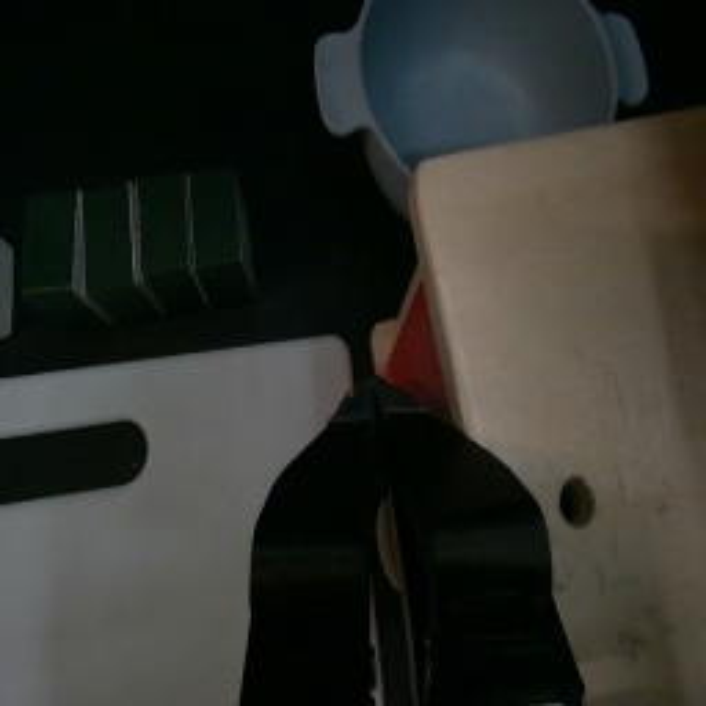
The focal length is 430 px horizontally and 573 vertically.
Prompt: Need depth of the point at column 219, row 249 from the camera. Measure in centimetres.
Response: 19.6 centimetres

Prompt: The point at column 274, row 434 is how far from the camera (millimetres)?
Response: 212 millimetres

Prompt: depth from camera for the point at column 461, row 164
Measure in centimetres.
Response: 11.6 centimetres

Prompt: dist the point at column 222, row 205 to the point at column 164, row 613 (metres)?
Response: 0.141 metres

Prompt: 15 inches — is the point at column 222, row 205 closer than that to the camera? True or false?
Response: True

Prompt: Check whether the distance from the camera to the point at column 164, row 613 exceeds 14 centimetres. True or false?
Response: True

